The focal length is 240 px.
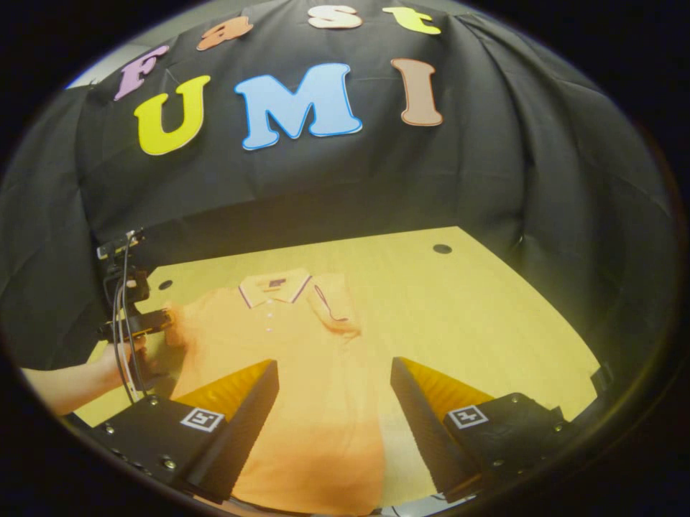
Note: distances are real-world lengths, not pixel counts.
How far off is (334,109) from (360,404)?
2.459 ft

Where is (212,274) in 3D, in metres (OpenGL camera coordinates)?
(-0.375, -0.050, -0.575)

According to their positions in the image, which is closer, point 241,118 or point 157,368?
point 157,368

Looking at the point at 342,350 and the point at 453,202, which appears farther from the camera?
the point at 453,202

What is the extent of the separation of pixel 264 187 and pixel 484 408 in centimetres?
69.0

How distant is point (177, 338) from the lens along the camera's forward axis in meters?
0.335

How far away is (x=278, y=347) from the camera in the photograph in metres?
0.341

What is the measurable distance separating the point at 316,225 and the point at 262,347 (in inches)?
17.59

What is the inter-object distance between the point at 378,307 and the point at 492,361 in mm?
237

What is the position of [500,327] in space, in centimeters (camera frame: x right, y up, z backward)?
(27.9, -13.5, -32.5)

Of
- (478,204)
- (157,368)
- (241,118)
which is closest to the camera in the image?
(157,368)

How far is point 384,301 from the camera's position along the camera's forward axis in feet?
1.412

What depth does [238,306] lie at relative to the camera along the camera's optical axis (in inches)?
17.39

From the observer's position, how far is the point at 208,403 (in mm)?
74

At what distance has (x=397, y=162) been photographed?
24.17 inches

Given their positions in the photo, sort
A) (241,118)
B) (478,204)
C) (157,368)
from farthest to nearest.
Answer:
1. (478,204)
2. (241,118)
3. (157,368)

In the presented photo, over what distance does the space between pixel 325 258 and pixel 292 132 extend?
418mm

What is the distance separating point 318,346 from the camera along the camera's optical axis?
0.341 m

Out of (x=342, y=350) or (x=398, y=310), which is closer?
(x=342, y=350)

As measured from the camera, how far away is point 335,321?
38.2 cm

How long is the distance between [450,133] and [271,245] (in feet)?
2.303

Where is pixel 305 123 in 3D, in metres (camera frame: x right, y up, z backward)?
(-0.106, 0.432, -0.538)

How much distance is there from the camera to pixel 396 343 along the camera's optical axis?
13.19 inches
